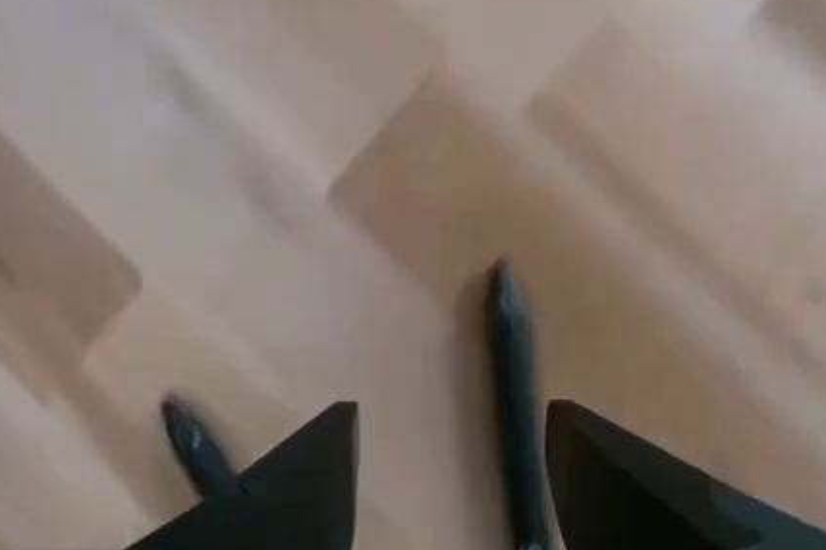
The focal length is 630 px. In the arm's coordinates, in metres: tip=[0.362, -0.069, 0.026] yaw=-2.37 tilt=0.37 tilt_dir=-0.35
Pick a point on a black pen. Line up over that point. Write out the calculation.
Black pen: pixel (508, 327)
Spot straight below the gripper: (470, 393)
Offset right in the picture ≈ 0.008 m
Offset up in the picture ≈ 0.016 m
Picture right, in the arm's axes = (cos(yaw), sin(yaw)) = (cos(-2.37), sin(-2.37)) = (-0.717, -0.697)
Picture up, in the arm's axes = (-sin(yaw), cos(yaw)) = (0.697, -0.717)
Move = offset right · picture right + offset up · picture up = 0.008 · (-0.717, -0.697) + 0.016 · (0.697, -0.717) = (0.005, -0.017) m
Target = tip + move = (0.362, -0.069) + (0.005, -0.017) = (0.367, -0.086) m
Length of the move = √(0.005² + (-0.017)²) = 0.018 m
Lined up before moving (within 0.02 m)? 0.018 < 0.02, so yes
